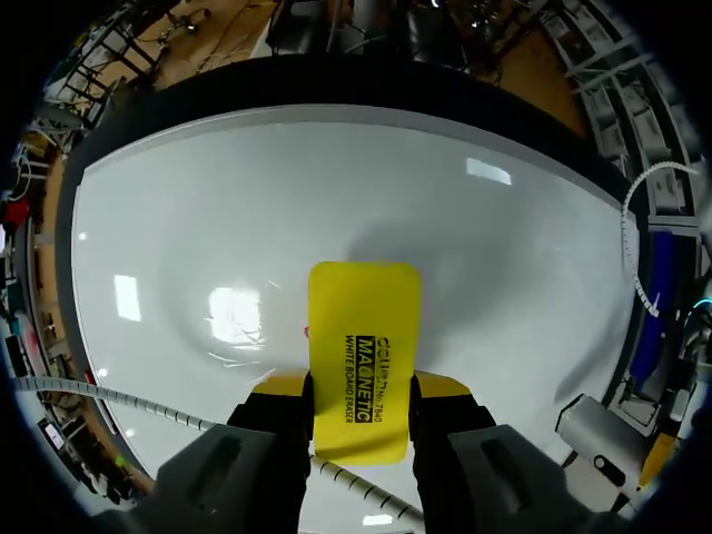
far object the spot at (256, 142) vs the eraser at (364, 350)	spot at (256, 142)
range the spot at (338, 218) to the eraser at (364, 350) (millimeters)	89
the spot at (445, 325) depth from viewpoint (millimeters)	161
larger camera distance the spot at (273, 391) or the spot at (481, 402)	spot at (481, 402)
